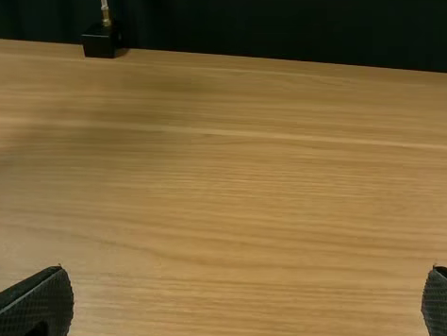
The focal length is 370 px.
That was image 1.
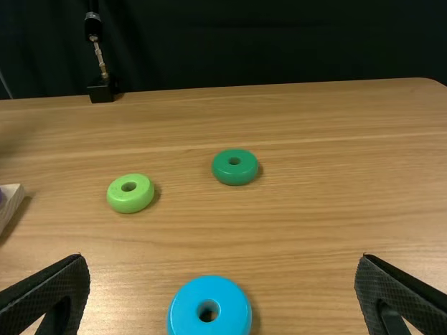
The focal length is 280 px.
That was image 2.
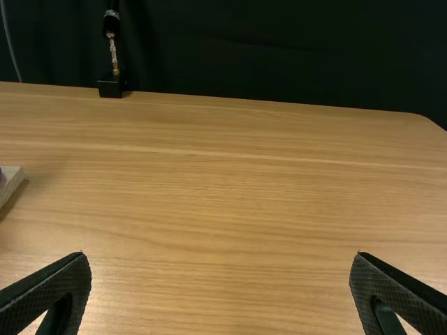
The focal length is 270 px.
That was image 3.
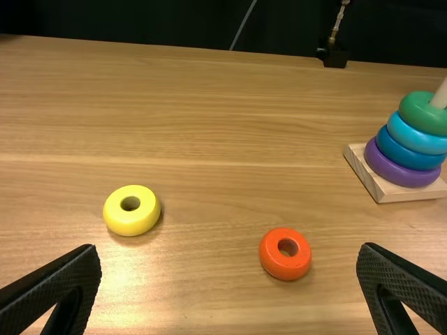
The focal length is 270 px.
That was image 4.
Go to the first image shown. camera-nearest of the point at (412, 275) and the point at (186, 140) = The point at (412, 275)
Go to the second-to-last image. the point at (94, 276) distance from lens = 24.2 cm
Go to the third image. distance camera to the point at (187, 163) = 39.3 cm
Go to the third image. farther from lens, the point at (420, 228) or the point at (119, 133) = The point at (119, 133)
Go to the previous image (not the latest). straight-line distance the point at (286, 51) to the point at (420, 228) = 49.0 cm
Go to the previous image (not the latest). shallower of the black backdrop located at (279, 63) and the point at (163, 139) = The point at (163, 139)
